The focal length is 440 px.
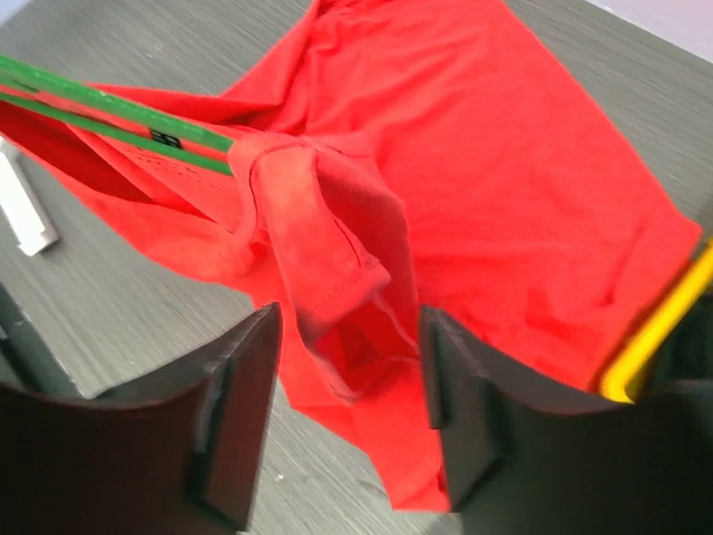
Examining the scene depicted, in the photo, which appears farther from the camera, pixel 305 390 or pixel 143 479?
pixel 305 390

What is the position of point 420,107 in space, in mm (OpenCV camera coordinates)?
(69, -176, 480)

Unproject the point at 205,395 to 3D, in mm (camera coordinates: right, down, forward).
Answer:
(-28, 24, 80)

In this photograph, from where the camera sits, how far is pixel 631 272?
365 millimetres

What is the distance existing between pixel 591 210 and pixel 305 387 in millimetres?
317

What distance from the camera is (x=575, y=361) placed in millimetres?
357

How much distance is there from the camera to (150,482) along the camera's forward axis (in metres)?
0.063

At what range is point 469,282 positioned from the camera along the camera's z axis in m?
0.415

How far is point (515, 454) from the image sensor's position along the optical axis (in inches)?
2.59

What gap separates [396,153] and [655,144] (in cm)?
26.3

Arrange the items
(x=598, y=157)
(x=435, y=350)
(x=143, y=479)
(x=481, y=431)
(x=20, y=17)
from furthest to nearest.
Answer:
1. (x=20, y=17)
2. (x=598, y=157)
3. (x=435, y=350)
4. (x=481, y=431)
5. (x=143, y=479)

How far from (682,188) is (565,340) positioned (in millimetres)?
203

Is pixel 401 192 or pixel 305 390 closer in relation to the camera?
pixel 305 390

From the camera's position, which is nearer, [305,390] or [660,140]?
[305,390]

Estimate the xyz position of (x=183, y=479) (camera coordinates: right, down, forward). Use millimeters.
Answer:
(-29, 35, 70)

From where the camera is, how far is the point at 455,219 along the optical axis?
1.437 ft

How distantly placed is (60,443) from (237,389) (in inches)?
2.14

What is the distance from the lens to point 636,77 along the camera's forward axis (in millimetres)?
463

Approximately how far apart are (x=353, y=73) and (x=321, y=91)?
4.6cm

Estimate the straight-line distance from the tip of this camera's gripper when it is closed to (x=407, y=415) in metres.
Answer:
0.263

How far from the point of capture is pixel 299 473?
390mm

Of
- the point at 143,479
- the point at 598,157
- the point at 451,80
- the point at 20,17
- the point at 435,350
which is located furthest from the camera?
the point at 20,17

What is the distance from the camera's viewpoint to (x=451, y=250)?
16.83 inches

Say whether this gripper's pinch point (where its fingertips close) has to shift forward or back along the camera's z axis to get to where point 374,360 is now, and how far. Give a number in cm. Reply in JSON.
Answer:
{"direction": "forward", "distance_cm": 22.8}

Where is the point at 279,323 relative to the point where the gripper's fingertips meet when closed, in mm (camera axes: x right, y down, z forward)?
(-24, 2, 1)

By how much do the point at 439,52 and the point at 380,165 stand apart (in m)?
0.161

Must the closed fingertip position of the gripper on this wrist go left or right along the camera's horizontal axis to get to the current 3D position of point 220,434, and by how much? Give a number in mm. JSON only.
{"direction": "left", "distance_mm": 25}
